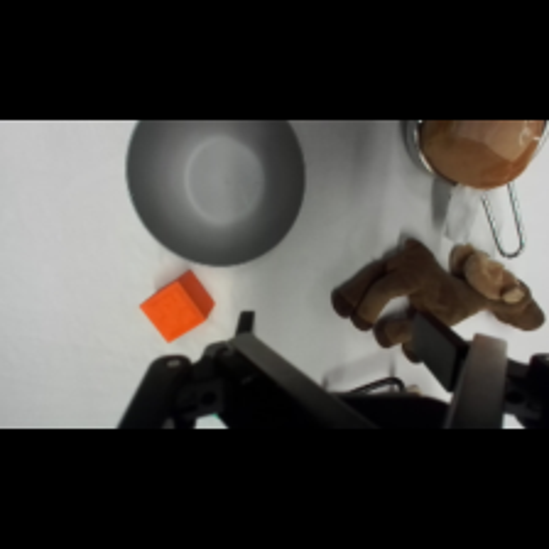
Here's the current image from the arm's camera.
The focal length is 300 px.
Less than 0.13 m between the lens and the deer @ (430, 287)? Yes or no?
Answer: no
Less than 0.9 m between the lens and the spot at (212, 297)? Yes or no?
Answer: yes
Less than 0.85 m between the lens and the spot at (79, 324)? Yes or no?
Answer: yes
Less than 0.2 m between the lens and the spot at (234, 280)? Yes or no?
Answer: no
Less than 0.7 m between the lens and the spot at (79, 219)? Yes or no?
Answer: yes
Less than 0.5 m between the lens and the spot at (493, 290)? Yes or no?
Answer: yes
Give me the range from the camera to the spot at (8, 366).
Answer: 0.409 m
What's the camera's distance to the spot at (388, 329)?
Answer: 0.361 m
